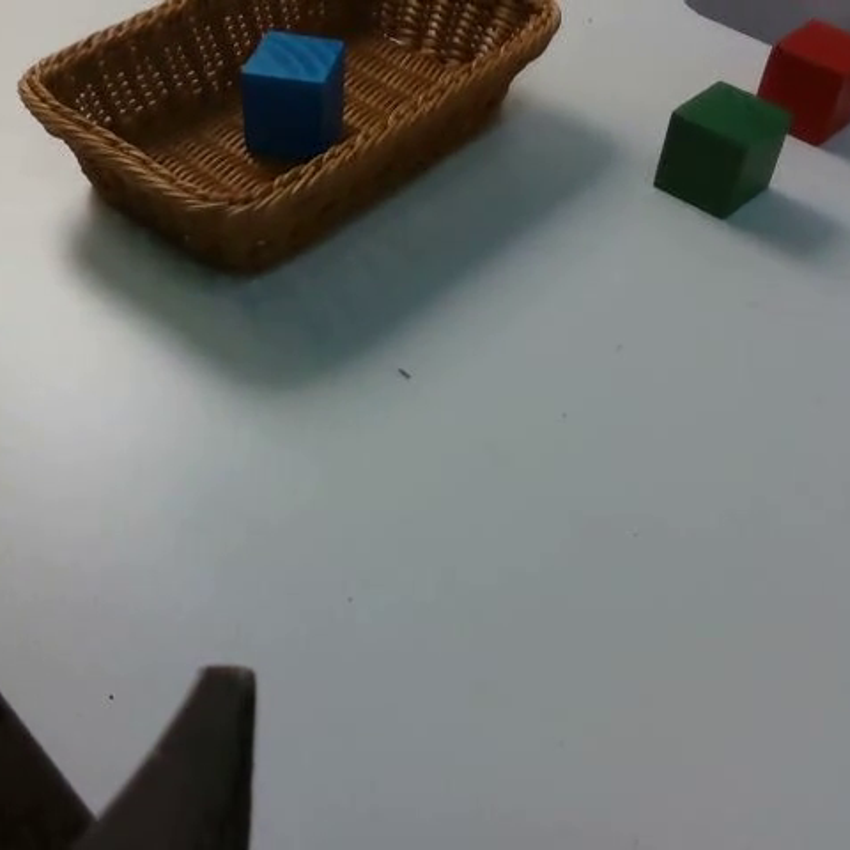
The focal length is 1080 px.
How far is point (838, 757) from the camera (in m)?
0.413
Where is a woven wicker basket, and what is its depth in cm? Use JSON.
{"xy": [144, 96], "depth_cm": 67.4}
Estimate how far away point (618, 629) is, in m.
0.449
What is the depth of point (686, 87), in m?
0.730
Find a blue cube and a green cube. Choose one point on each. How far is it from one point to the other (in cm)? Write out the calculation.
Blue cube: pixel (293, 75), depth ~ 62.0 cm
Green cube: pixel (726, 137), depth ~ 60.2 cm
Offset in the image plane ~ 24.3 cm
Depth offset = 62.0 - 60.2 = 1.8 cm
Straight-line distance = sqrt(offset in the image plane**2 + depth offset**2) = sqrt(24.3**2 + 1.8**2) = 24.4 cm
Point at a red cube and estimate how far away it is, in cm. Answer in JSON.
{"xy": [817, 69], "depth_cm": 65.7}
